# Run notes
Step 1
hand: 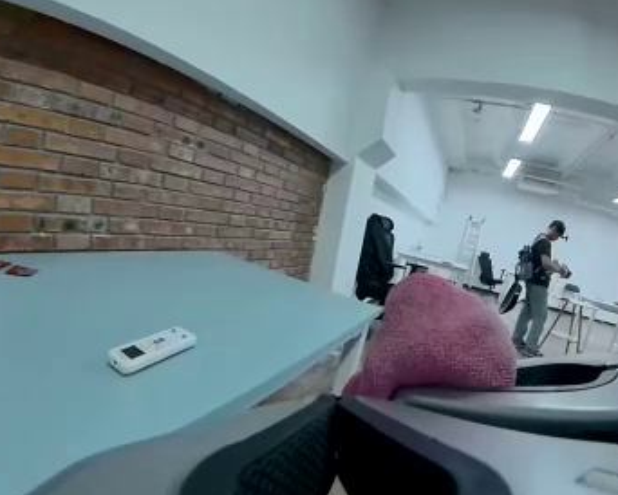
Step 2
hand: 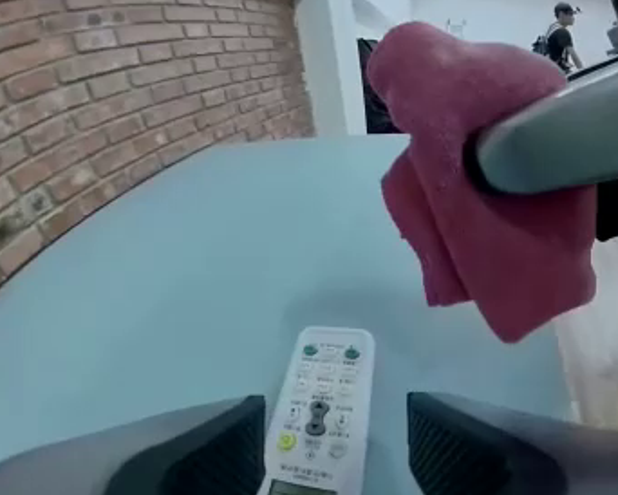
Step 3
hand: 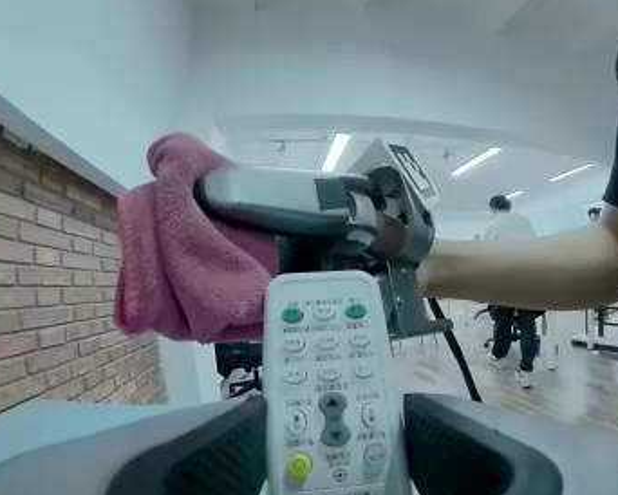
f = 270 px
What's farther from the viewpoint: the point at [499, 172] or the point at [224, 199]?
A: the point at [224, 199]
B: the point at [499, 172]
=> B
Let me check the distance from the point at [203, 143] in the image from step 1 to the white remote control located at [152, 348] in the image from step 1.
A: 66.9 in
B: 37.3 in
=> B
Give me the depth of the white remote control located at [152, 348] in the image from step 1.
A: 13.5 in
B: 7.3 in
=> A
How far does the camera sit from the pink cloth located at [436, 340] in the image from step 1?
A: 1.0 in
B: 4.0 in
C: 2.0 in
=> B
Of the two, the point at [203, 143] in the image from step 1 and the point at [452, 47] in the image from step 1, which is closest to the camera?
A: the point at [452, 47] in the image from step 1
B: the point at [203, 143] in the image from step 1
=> B
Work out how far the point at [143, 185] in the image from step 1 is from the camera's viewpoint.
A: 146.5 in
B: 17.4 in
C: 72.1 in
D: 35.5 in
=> D
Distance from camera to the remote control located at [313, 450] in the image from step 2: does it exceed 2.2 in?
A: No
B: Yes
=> B
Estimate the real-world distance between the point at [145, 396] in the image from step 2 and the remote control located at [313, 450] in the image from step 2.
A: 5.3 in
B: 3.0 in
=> A
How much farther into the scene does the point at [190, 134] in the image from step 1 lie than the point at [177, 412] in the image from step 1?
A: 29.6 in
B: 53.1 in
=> A
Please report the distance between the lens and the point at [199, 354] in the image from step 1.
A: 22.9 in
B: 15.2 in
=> B
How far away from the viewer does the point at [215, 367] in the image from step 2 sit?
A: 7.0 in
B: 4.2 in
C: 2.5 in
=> A
